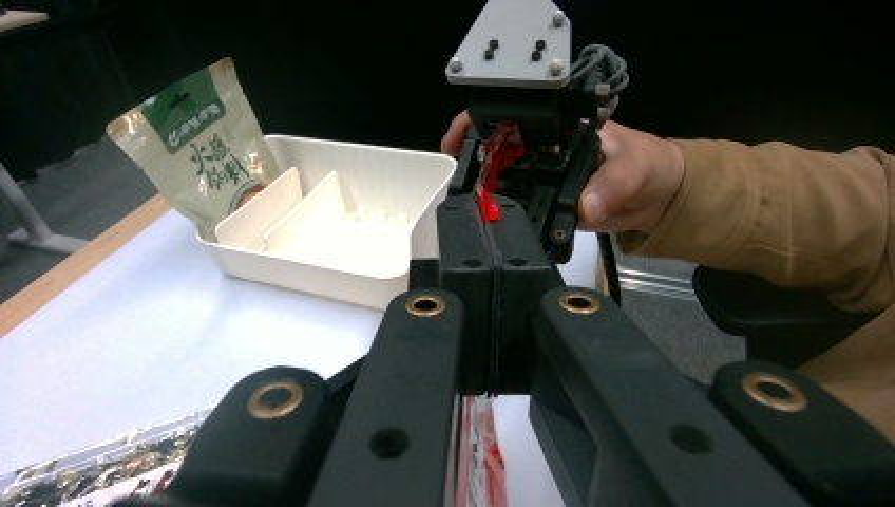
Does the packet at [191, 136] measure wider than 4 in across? Yes.
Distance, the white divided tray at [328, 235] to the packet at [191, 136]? ~6.1 in.
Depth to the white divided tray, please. ~19.2 in.
